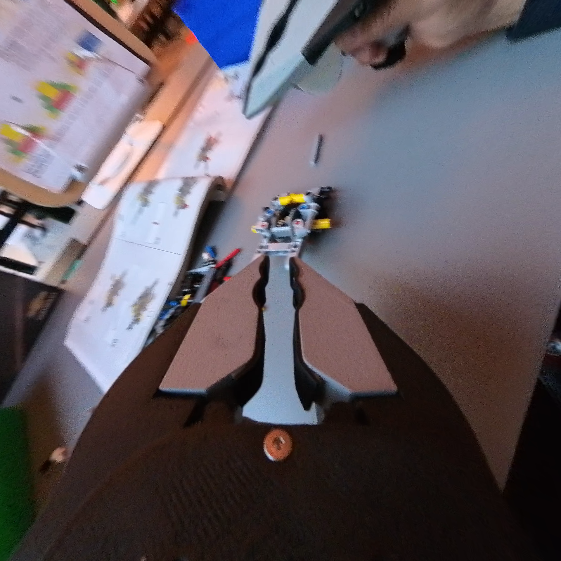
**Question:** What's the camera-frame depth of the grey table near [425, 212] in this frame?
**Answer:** approximately 16.6 cm

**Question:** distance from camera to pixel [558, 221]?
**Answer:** approximately 13.0 cm

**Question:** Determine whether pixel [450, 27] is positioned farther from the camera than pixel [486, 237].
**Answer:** yep

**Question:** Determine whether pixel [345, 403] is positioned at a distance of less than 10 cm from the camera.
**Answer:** yep

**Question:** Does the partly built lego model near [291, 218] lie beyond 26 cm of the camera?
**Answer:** nope

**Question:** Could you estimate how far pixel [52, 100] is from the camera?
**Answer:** approximately 36.6 cm

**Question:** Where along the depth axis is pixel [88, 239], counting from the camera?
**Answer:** approximately 44.8 cm

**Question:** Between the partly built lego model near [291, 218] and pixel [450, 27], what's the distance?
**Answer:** approximately 18.0 cm

